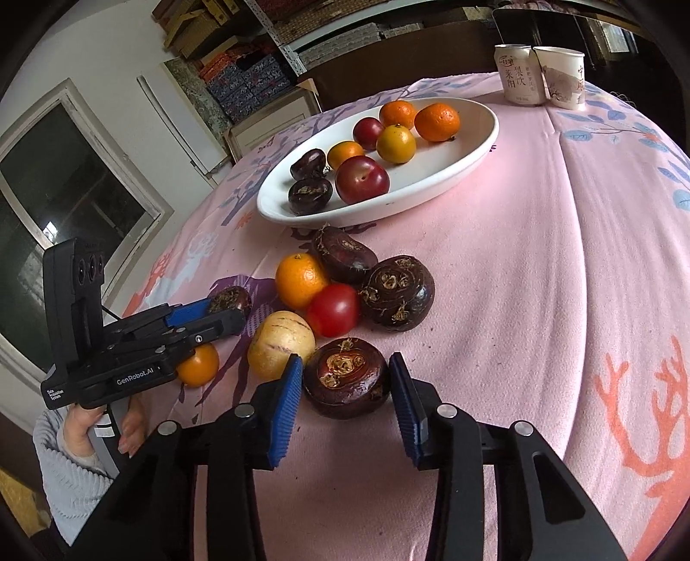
Which of these is closer to the viewer: the surface at x=349, y=98 or the surface at x=171, y=427?
Answer:
surface at x=171, y=427
Checking: how far is the surface at x=485, y=374 from the surface at x=361, y=487 in centimeters? Leave out the unit.
Answer:
7.5
how far is the surface at x=372, y=382 from the surface at x=287, y=423 in real life
Give it in centimeters. Leave out the unit.
Answer:
3.9
From where the camera sits, does the surface at x=287, y=423 lie nearer than the surface at x=491, y=320? (yes/no)
Answer:
yes
the depth at the surface at x=372, y=382 in centimeters? Leave out the unit.
Answer:
10.5
